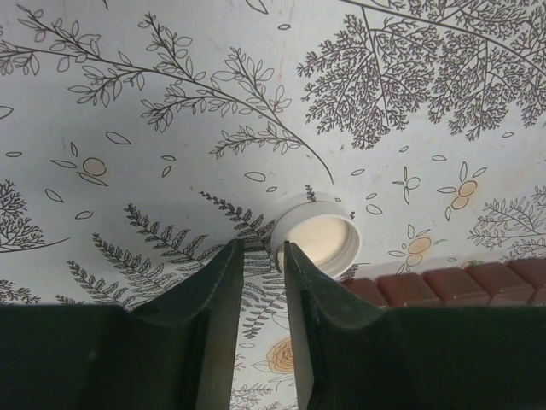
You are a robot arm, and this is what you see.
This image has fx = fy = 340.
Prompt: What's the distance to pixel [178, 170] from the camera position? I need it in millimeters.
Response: Around 125 mm.

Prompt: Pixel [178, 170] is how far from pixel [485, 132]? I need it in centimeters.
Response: Around 13 cm.

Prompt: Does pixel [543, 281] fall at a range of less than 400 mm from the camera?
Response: Yes.

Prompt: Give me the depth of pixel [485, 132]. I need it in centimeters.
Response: Around 14 cm.

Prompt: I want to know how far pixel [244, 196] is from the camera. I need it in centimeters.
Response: Around 14 cm.

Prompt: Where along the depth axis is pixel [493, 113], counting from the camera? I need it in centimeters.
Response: Around 14 cm.

